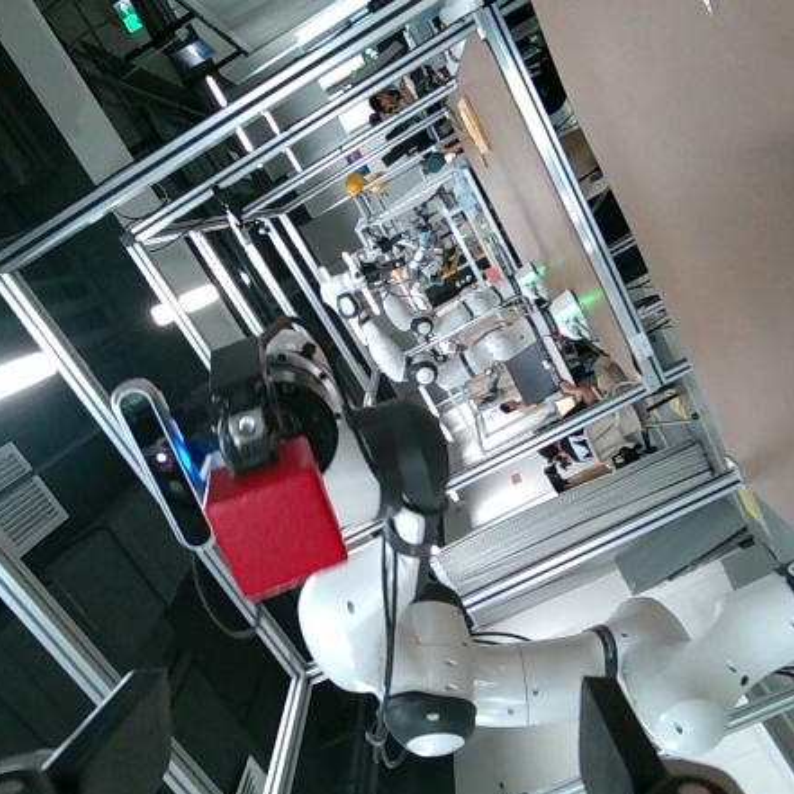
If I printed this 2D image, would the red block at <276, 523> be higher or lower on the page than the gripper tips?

The red block at <276, 523> is higher in the 2D image.

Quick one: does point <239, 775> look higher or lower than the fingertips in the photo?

In the photo, point <239, 775> appears lower than the fingertips.

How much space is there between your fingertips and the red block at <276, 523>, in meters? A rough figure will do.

About 0.25 meters straight-line.

